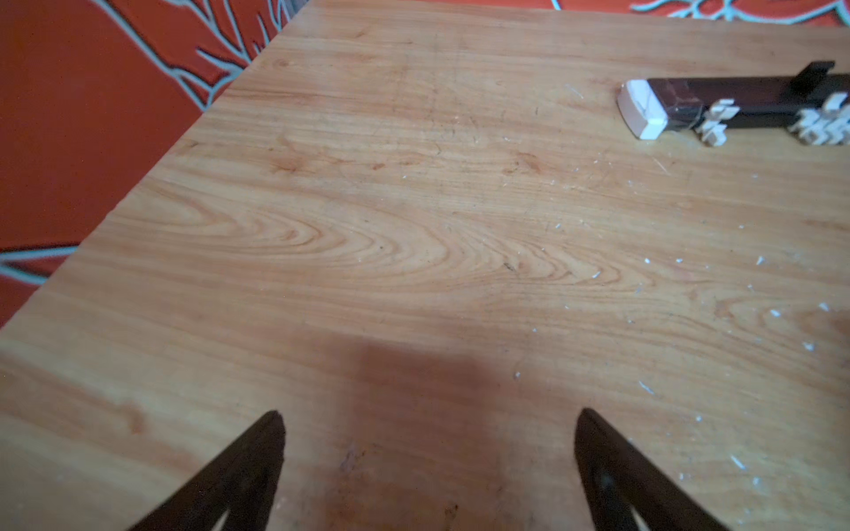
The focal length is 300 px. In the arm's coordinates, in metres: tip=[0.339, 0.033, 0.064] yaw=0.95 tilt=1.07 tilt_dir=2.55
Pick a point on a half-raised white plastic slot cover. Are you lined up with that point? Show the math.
Half-raised white plastic slot cover: at (639, 104)
Where the gripper would land, going straight down: (435, 439)
Offset right in the image ≈ 0.161 m
Offset up in the image ≈ 0.207 m
Image right, in the arm's axes = (cos(yaw), sin(yaw)) = (cos(0.95), sin(0.95)) = (0.582, 0.813)
Image up, in the arm's axes = (-sin(yaw), cos(yaw)) = (-0.813, 0.582)
Move = offset right × image right + offset up × image up = 0.161 × (0.582, 0.813) + 0.207 × (-0.813, 0.582) = (-0.075, 0.251) m
Goal = tip + move = (0.339, 0.033) + (-0.075, 0.251) = (0.264, 0.284) m
Length of the move = √((-0.075)² + 0.251²) = 0.262 m
Lined up (within 0.02 m)? 0.262 ≥ 0.02, so no
